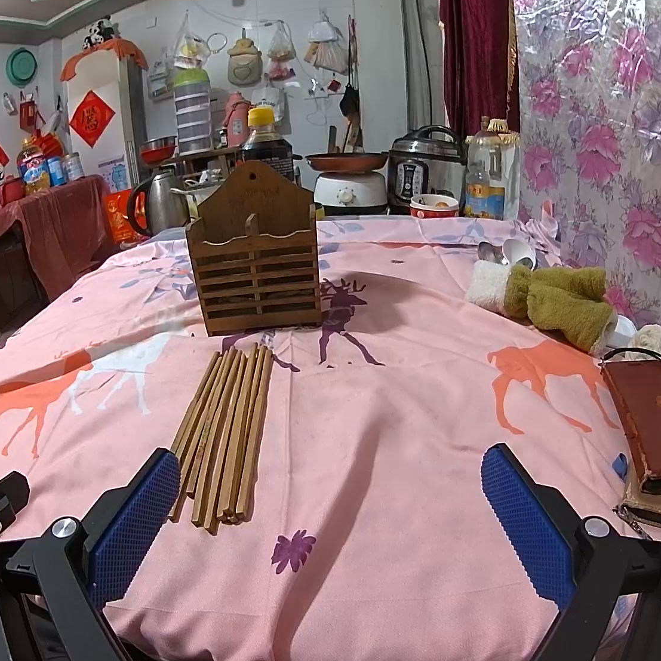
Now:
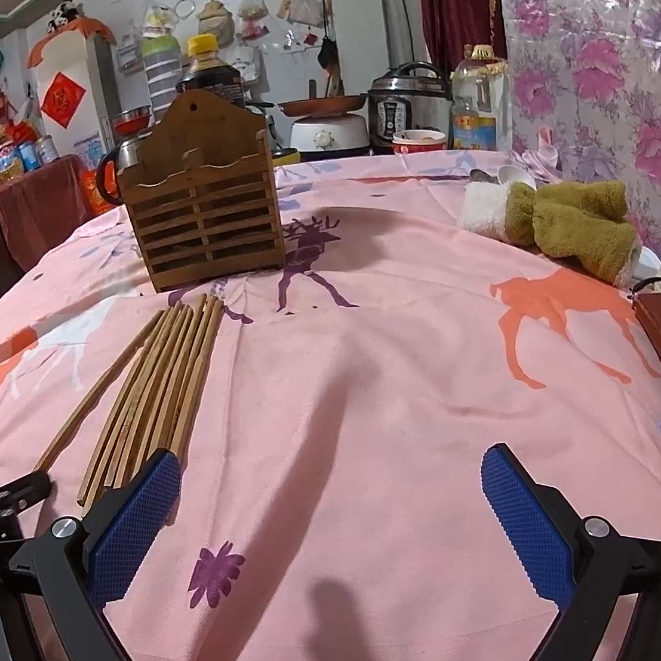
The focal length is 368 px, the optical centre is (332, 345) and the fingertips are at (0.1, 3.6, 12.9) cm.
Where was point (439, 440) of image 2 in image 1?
[445, 469]
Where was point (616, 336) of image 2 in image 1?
[584, 396]
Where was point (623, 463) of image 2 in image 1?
[579, 490]
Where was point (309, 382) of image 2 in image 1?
[352, 423]
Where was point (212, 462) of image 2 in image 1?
[279, 477]
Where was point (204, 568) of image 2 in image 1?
[283, 548]
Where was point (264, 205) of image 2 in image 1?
[310, 273]
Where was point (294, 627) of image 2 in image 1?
[349, 588]
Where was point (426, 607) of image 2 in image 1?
[439, 575]
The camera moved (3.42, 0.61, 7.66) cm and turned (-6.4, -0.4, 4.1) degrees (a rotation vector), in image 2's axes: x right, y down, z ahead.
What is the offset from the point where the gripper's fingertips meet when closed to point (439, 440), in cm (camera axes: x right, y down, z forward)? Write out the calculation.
Same point in image 1: (445, 469)
Lens distortion: too large to triangulate
Depth ~ 17.9 cm
Right of the camera ~ 5.5 cm
Down from the camera ~ 4.9 cm
From the fingertips = (right, down, depth) - fingertips = (5.5, 4.9, 17.9) - (0.1, 3.6, 12.9) = (5.4, 1.3, 5.0) cm
Between the fingers? no
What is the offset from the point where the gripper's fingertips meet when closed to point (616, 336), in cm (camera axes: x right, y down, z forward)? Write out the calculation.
Same point in image 1: (584, 396)
Lens distortion: too large to triangulate
Depth ~ 21.3 cm
Right of the camera ~ 21.1 cm
Down from the camera ~ -0.6 cm
From the fingertips = (right, down, depth) - fingertips = (21.1, -0.6, 21.3) - (0.1, 3.6, 12.9) = (21.0, -4.2, 8.4) cm
Between the fingers? no
